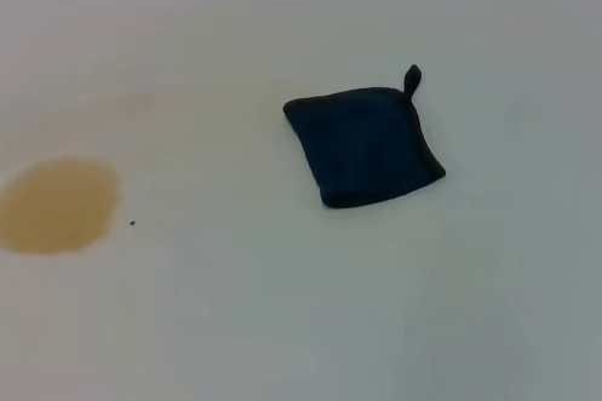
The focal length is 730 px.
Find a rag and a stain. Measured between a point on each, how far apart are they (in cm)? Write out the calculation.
Rag: pixel (362, 147), depth ≈ 61.3 cm
Stain: pixel (59, 202), depth ≈ 59.2 cm
Offset in the image plane ≈ 24.5 cm
Depth offset = 61.3 - 59.2 = 2.1 cm
Straight-line distance = √(offset in the image plane² + depth offset²) = √(24.5² + 2.1²) = 24.6 cm
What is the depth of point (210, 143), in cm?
62.5
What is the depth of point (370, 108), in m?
0.637
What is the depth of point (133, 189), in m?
0.599
